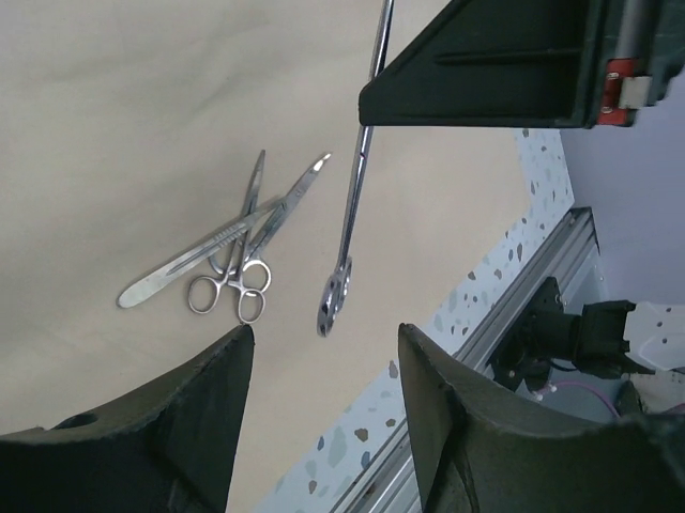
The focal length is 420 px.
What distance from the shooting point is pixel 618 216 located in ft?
2.322

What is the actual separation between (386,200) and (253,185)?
0.469ft

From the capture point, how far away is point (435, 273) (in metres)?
0.451

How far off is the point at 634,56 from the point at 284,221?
243 mm

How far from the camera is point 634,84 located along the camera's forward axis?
0.414ft

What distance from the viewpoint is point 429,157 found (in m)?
0.443

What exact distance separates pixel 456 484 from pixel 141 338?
0.764ft

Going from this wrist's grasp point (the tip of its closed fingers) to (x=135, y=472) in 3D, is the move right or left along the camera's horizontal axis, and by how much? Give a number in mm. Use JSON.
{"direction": "left", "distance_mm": 24}

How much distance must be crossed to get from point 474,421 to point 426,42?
5.43 inches

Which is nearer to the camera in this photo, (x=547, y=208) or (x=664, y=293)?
(x=547, y=208)

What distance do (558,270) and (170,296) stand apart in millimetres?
589

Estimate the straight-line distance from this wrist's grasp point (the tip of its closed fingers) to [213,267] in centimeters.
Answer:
16.4

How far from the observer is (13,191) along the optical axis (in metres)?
0.214

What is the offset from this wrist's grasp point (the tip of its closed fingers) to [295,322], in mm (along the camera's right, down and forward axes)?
(-34, 25, 185)

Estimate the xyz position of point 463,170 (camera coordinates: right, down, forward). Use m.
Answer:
(0.133, -0.104, 0.485)

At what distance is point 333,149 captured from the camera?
0.357 meters

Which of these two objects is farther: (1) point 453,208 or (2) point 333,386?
(1) point 453,208

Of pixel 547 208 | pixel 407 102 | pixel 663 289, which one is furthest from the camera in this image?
pixel 663 289

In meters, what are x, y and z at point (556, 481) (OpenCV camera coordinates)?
(0.024, 0.026, 0.048)

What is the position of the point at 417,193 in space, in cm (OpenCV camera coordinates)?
(7.1, -6.8, 43.1)

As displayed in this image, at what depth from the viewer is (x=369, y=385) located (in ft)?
1.286

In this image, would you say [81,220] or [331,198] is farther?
[331,198]

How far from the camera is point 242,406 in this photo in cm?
12.9

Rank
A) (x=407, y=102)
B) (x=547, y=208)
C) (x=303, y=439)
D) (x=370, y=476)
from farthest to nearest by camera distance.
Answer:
(x=547, y=208) → (x=370, y=476) → (x=303, y=439) → (x=407, y=102)

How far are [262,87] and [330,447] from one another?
0.986ft

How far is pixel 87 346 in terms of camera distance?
237mm

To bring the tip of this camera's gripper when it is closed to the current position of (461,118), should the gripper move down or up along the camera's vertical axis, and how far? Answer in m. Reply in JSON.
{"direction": "up", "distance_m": 0.077}
